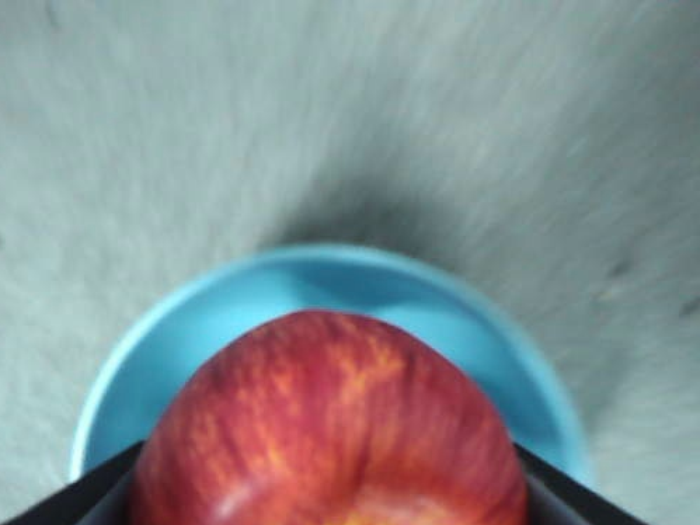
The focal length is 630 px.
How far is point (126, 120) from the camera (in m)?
0.199
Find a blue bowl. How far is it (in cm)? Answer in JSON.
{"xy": [386, 287], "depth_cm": 15.6}
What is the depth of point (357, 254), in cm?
14.5
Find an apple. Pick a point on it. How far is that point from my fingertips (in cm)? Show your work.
Where the fingertips would meet: pixel (330, 457), depth ≈ 13.4 cm
Apple: pixel (327, 476), depth ≈ 8.8 cm
Ahead = object depth − fingertip depth = 8.8 − 13.4 = -4.6 cm
Right of the fingertips ≈ 0.0 cm
Down from the fingertips ≈ -0.6 cm
Straight-line distance = √(ahead² + right² + down²) = √((-4.6)² + 0.0² + (-0.6)²) = 4.6 cm
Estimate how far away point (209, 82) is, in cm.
19.5
